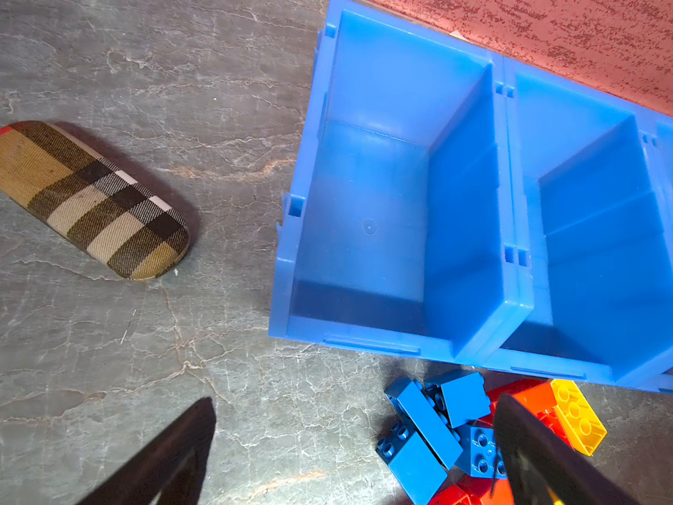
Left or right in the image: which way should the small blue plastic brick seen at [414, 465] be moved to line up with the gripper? left
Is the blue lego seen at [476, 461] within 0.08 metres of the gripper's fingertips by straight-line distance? No
